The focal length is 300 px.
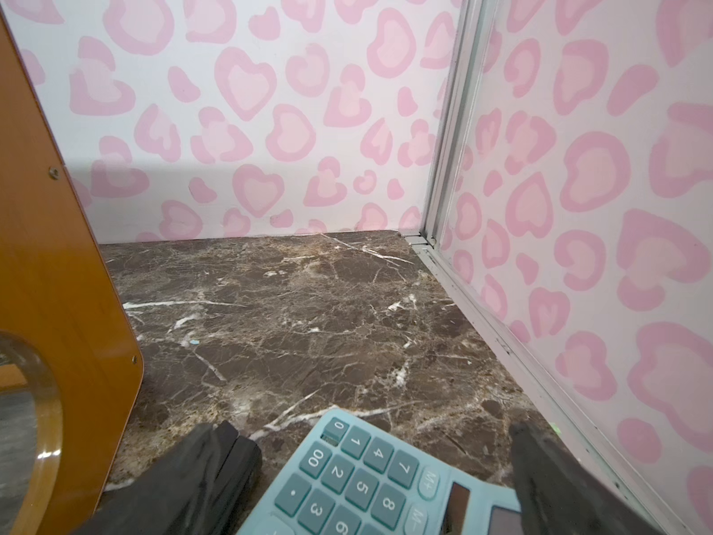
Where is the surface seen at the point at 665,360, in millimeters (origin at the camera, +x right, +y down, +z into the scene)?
(255, 71, 241)

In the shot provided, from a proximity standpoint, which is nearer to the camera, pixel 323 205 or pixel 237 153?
pixel 237 153

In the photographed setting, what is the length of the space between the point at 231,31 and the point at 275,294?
0.314 meters

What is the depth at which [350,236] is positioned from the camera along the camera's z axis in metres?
0.472

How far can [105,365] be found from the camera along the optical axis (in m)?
0.193

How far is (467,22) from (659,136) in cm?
29.5

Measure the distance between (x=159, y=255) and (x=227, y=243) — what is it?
0.083 meters

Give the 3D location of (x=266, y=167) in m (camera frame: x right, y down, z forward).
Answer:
(-0.138, -0.143, 0.464)

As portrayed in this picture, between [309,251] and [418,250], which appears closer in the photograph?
[309,251]

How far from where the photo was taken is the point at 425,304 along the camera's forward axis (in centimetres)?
35.0

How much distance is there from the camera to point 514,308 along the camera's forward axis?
39.1cm

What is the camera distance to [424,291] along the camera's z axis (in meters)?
0.372

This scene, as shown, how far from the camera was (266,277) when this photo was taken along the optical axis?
36.8cm

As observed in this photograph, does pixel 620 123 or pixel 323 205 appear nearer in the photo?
pixel 620 123

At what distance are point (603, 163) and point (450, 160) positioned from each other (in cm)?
24.0

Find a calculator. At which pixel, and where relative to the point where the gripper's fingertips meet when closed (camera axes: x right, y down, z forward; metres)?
[369, 482], offset (0.005, 0.066, 0.079)

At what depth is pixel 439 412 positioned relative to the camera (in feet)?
0.783

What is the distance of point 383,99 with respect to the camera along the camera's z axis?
0.456m
